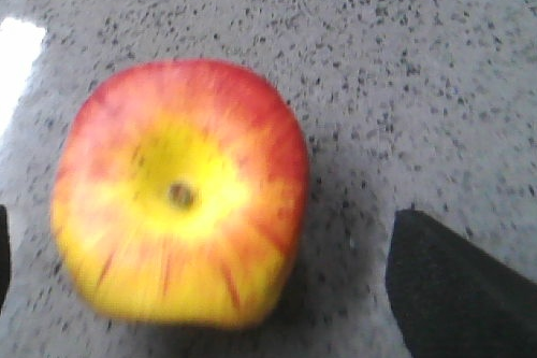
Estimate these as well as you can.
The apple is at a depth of 5in.
